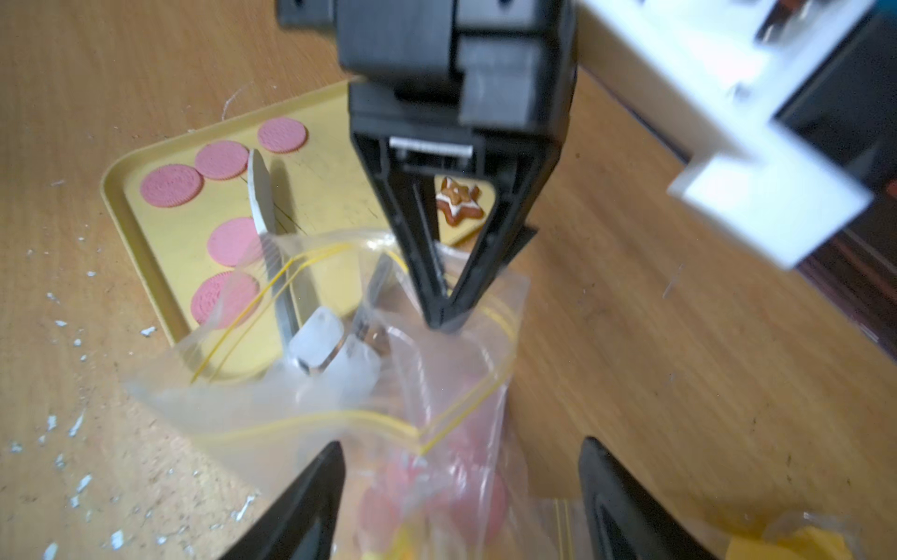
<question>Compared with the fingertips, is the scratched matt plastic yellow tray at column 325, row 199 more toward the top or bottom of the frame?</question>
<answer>The scratched matt plastic yellow tray at column 325, row 199 is nearer the top of the frame than the fingertips.</answer>
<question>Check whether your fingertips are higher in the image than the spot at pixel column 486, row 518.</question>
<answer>Yes.</answer>
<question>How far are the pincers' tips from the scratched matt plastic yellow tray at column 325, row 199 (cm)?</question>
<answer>Close to 25.1 centimetres.</answer>
